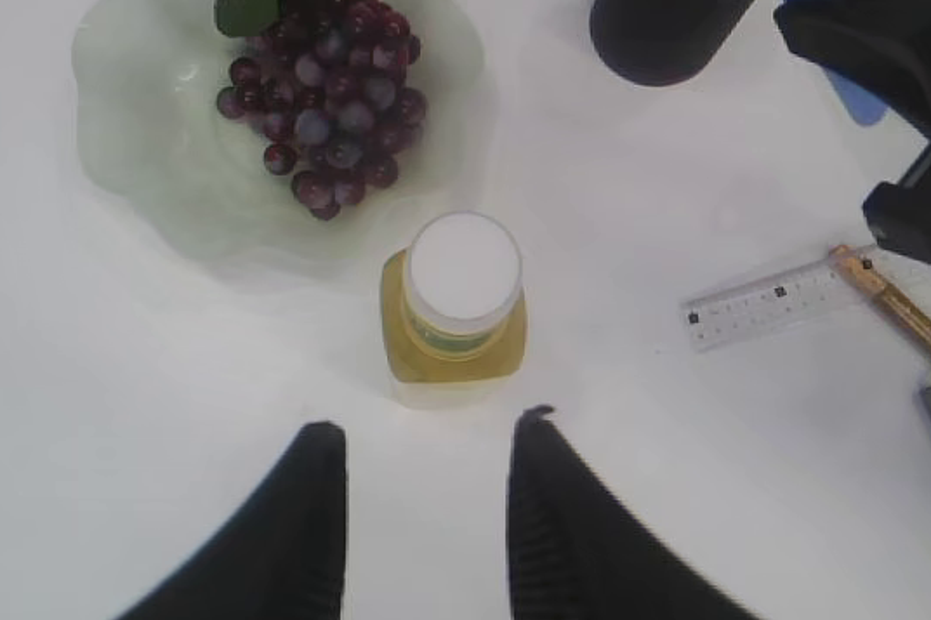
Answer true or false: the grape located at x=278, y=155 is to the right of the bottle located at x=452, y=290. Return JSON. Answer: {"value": "false"}
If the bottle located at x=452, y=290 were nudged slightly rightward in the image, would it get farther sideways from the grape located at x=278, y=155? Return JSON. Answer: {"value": "yes"}
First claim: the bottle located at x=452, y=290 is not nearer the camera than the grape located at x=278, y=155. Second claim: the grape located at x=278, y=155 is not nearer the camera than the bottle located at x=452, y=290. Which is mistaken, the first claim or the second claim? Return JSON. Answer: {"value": "the first claim"}
